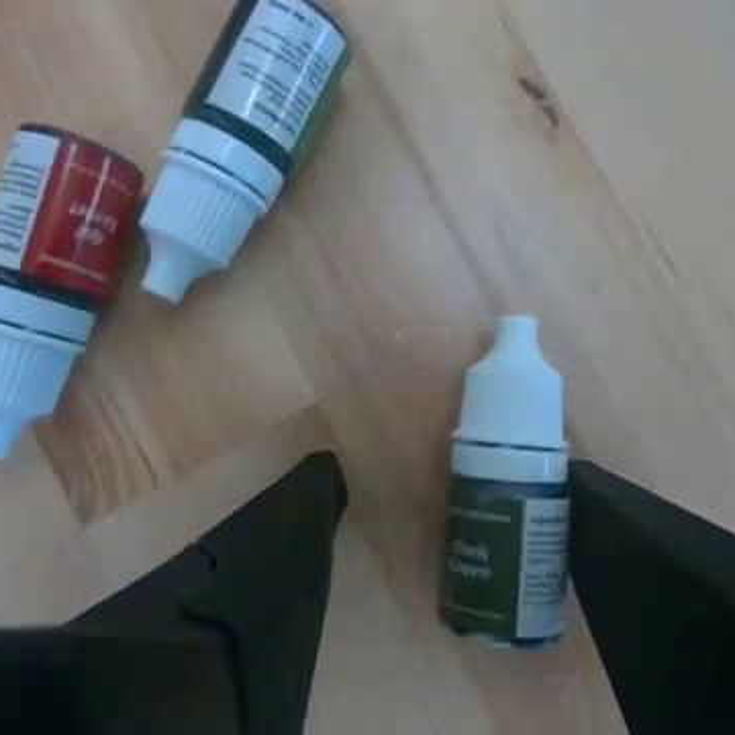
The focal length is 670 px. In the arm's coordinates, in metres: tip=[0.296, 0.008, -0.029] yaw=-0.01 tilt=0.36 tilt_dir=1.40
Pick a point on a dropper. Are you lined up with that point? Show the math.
Dropper: at (509, 491)
Going straight down, the gripper lands at: (446, 484)
Error right in the picture ≈ 0.005 m
Error up in the picture ≈ 0.003 m
Picture right, in the arm's axes = (cos(yaw), sin(yaw)) = (cos(-0.01), sin(-0.01)) = (1.000, -0.010)
Picture up, in the arm's axes = (-sin(yaw), cos(yaw)) = (0.010, 1.000)
Move = error right · picture right + error up · picture up = 0.005 · (1.000, -0.010) + 0.003 · (0.010, 1.000) = (0.005, 0.003) m
New position = tip + move = (0.296, 0.008) + (0.005, 0.003) = (0.301, 0.011) m
Distance to move = √(0.005² + 0.003²) = 0.006 m
Lined up (within 0.02 m)? 0.006 < 0.02, so yes
